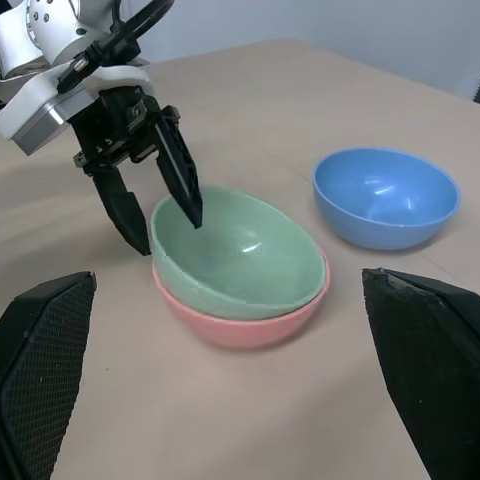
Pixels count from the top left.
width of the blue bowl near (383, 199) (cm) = 12.7
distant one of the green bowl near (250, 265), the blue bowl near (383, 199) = blue bowl
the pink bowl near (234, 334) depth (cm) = 26.3
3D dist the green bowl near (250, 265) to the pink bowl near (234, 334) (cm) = 9.0
